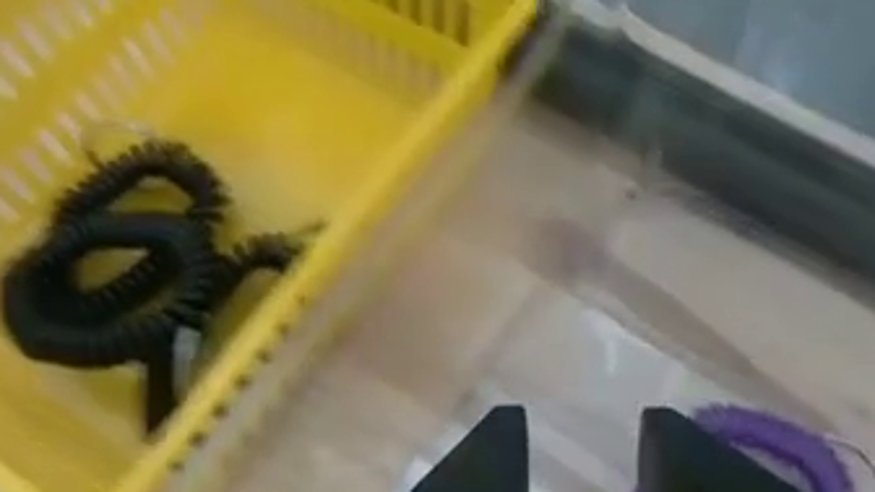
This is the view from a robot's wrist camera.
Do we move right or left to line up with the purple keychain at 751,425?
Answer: Right
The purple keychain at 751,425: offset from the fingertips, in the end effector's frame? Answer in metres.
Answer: Right by 0.049 m, down by 0.046 m, forward by 0.084 m
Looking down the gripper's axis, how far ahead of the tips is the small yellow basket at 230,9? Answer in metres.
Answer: 0.169 m
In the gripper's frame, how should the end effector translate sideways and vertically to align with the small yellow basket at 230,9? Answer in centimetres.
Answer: Left by 9.2 cm, up by 4.7 cm
